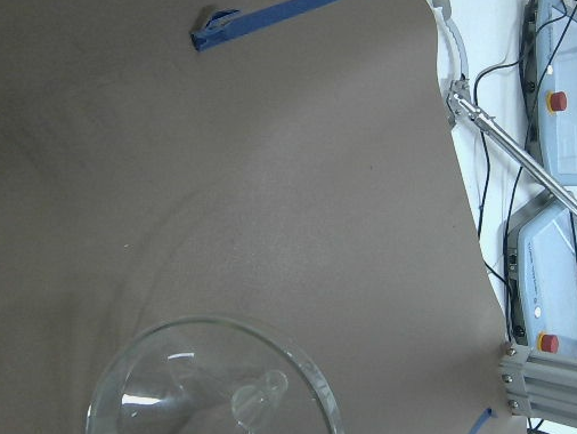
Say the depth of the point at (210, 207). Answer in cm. 28.6 centimetres
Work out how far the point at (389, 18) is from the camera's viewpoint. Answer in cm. 39.5 centimetres
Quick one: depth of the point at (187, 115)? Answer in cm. 27.7 centimetres
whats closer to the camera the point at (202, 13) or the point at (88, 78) the point at (88, 78)
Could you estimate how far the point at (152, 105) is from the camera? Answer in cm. 26.3 centimetres
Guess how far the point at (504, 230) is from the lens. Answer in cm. 75.9 centimetres
